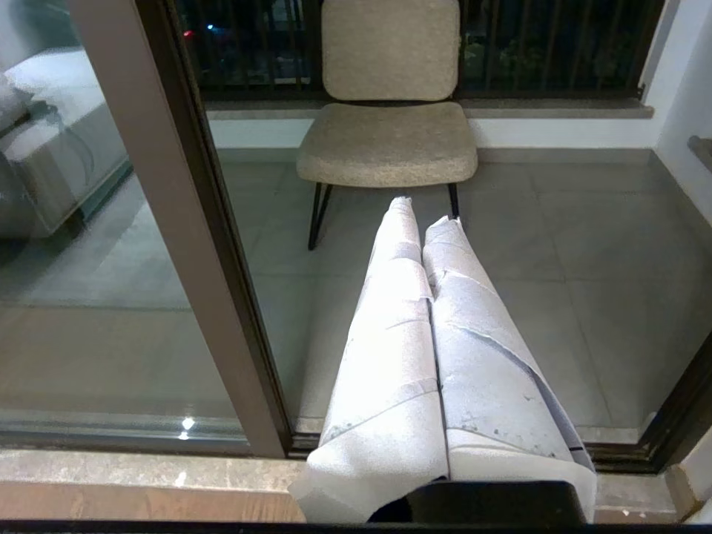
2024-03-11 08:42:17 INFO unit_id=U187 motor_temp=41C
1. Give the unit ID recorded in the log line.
The unit ID is U187.
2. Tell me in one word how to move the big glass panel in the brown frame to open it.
Slide
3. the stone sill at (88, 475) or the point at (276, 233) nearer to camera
The stone sill at (88, 475).
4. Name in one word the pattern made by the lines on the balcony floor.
Grid
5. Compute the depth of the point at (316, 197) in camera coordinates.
Around 1.99 meters.
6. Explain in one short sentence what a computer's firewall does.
A firewall filters network traffic to block unwanted connections.
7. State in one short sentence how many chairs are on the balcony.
There is one chair on the balcony.
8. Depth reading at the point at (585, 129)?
Around 2.20 meters.
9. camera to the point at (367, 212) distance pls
Around 2.09 meters.
